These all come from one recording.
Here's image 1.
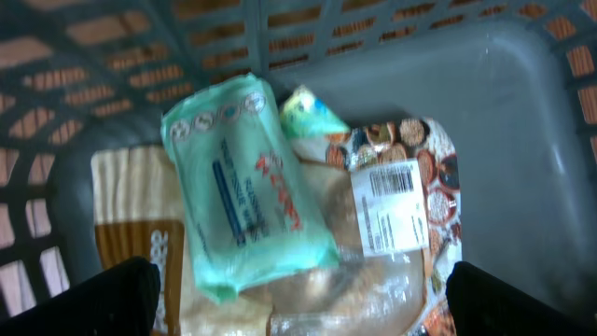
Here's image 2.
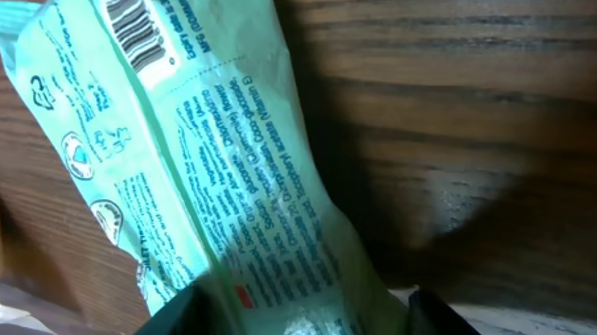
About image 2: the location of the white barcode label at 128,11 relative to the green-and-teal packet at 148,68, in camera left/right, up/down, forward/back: 0.3 cm left, 1.0 cm up and 0.1 cm back
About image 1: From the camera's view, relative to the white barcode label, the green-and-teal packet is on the left.
